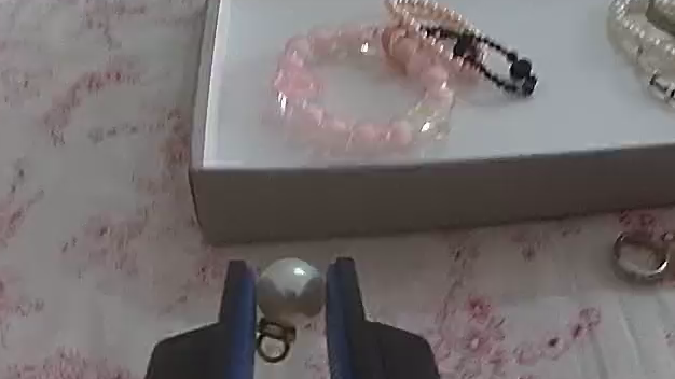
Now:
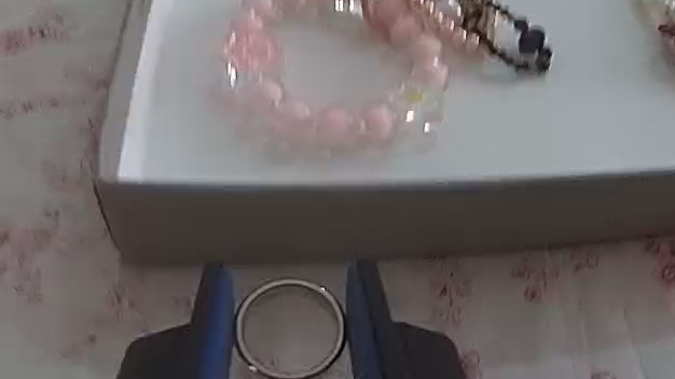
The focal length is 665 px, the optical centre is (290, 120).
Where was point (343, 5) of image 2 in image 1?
[367, 48]
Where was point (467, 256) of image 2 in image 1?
[475, 228]
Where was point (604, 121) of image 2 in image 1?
[583, 126]
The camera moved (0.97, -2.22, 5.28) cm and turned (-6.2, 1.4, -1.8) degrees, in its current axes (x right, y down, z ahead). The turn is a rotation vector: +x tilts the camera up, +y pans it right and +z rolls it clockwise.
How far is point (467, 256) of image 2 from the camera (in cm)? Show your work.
In image 1: (475, 228)
Lens distortion: too large to triangulate
Depth by eye ≈ 17.4 cm
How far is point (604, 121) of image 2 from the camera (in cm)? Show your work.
In image 1: (583, 126)
Lens distortion: too large to triangulate
Depth by eye ≈ 21.0 cm
